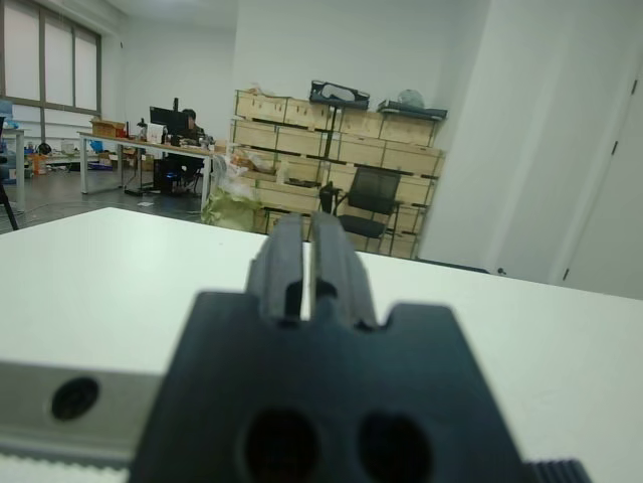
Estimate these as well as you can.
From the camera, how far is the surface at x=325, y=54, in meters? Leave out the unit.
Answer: 2.747
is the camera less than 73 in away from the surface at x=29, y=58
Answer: no
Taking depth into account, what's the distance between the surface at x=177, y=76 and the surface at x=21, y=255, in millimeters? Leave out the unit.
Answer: 4147
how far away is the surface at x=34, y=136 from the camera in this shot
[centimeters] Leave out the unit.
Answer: 371.0
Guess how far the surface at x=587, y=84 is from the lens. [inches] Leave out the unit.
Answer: 74.7
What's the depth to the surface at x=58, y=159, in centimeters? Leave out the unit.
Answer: 357.4
